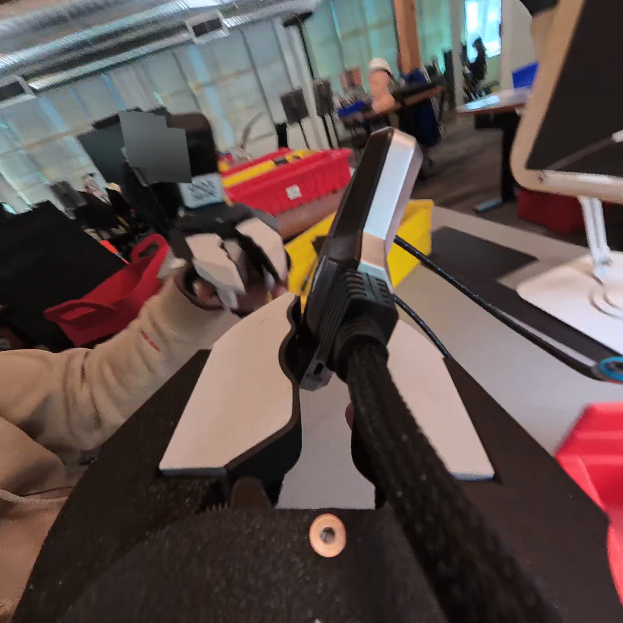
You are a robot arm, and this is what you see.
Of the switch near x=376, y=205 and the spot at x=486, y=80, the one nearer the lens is the switch near x=376, y=205.
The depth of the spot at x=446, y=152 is 4.118 m.
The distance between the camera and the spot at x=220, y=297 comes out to 0.286 m.
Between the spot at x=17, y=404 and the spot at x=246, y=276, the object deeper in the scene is the spot at x=17, y=404.
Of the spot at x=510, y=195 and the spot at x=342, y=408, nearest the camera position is the spot at x=342, y=408.
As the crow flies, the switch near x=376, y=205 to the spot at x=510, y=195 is 2.802 m.
